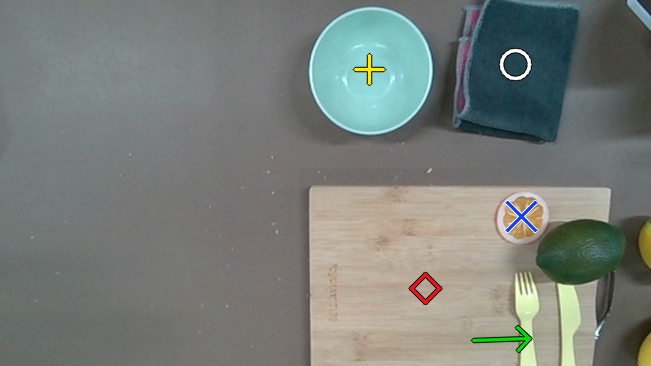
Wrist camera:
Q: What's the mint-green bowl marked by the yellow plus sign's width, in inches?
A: 4.8 inches
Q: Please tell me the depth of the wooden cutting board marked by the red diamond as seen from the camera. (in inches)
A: 21.6 inches
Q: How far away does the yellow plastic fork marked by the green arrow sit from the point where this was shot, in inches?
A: 21.7 inches
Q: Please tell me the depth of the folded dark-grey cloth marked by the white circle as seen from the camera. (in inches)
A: 19.6 inches
